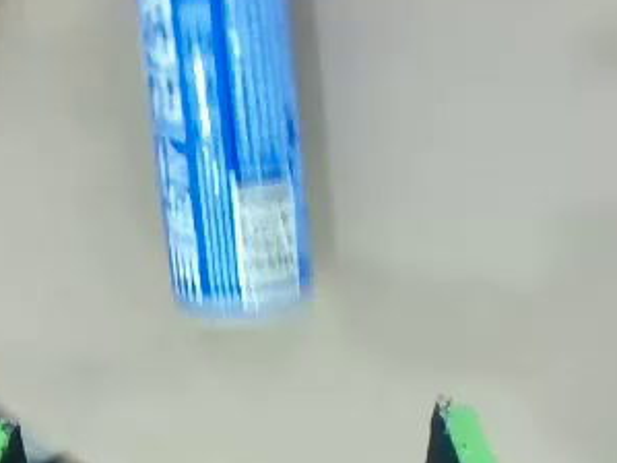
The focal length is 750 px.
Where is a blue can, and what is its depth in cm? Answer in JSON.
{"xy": [223, 125], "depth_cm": 23.7}
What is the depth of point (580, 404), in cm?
24.7
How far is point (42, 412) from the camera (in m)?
0.375
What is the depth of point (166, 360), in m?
0.329
